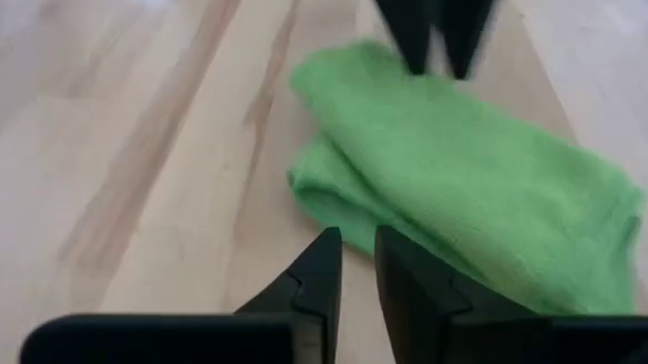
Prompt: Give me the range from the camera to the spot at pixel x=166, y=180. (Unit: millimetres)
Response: 181 mm.

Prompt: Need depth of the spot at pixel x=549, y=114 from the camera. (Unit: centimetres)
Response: 23 cm.

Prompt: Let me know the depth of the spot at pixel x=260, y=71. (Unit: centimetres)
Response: 24 cm.

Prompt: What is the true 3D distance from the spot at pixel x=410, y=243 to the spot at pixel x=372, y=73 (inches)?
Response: 5 in.

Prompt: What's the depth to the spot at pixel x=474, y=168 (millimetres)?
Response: 172 mm.

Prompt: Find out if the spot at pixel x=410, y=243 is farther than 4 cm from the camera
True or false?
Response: True.

